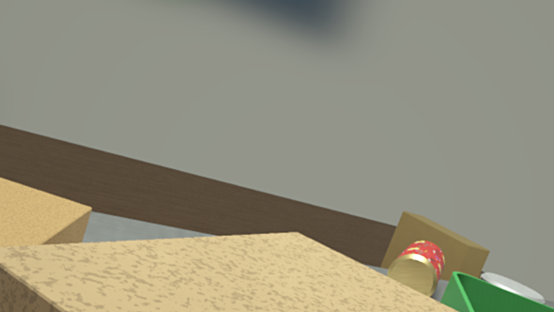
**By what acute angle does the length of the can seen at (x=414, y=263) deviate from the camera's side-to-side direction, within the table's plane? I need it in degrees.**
69

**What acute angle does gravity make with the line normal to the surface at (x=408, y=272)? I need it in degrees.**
90

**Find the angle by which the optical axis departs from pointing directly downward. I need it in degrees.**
85

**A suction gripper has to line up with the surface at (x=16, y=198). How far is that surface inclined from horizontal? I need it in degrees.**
0

